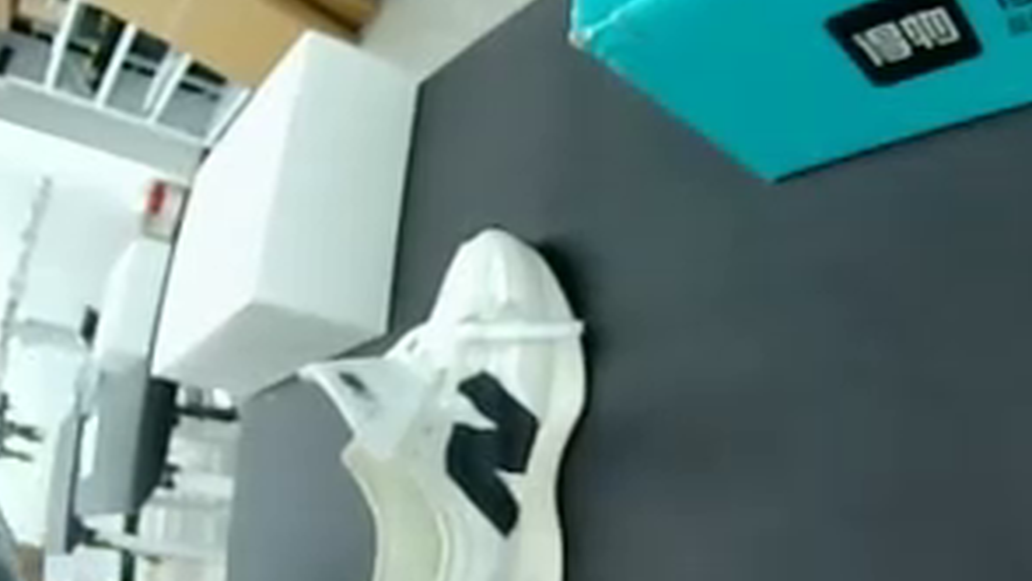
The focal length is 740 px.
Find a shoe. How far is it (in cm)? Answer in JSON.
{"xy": [467, 414], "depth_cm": 44.4}
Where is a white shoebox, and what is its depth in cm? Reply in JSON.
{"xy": [278, 285], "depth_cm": 60.5}
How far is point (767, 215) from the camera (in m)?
0.398
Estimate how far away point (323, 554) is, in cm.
69.9
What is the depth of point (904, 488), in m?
0.314
